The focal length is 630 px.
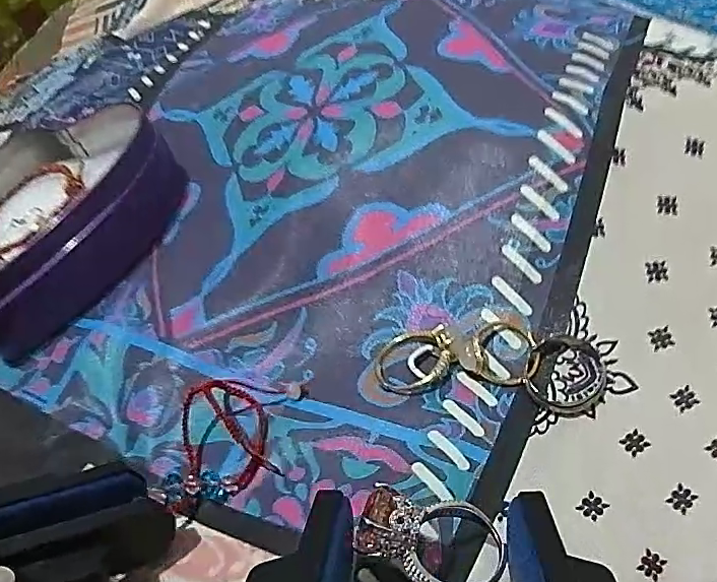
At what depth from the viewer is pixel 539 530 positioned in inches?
3.88

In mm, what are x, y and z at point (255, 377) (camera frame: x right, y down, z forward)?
(-30, 24, 177)

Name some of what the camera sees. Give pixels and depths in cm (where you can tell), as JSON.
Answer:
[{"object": "gold rings", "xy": [452, 358]}, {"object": "dark ring", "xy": [579, 378]}, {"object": "pink stone", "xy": [442, 551], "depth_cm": 13.0}]

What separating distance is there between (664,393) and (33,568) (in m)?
0.16

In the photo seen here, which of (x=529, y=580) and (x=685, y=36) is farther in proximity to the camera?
(x=685, y=36)

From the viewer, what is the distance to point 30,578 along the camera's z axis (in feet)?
0.37

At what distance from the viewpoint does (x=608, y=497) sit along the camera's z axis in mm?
132

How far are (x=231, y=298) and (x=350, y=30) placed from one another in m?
0.13

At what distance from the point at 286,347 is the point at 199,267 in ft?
0.15

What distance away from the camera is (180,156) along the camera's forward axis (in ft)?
0.81

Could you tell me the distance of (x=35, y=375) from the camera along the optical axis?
0.640 ft

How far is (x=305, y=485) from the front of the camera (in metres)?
0.15

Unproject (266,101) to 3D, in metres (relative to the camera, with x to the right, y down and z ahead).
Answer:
(-0.037, -0.076, 0.242)

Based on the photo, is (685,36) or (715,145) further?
(685,36)

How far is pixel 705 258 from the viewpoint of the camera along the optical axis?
16.0 centimetres

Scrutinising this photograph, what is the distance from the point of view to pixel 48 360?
19.7 centimetres

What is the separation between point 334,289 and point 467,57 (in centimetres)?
10.3

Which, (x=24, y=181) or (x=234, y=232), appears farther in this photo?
(x=24, y=181)
